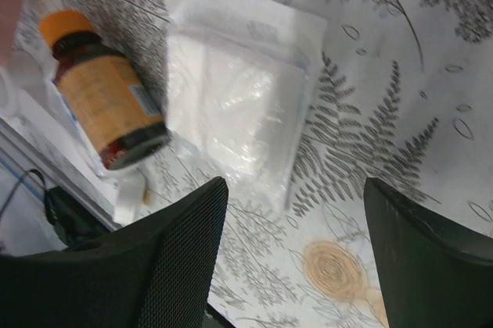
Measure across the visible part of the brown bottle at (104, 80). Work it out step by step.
Actual span ≈ 4.3 cm
Edges: (66, 104), (130, 65)
Apparent span = √((130 − 66)² + (104 − 65)²) = 75 px
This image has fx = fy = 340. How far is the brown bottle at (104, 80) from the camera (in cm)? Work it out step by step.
Depth = focal length × actual span ÷ apparent span = 340 × 4.3 ÷ 75 = 19.5 cm
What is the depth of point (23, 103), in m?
0.293
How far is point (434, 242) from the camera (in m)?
0.079
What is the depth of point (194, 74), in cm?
17.3
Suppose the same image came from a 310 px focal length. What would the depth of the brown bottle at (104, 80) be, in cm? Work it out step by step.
Depth = focal length × actual span ÷ apparent span = 310 × 4.3 ÷ 75 = 17.8 cm
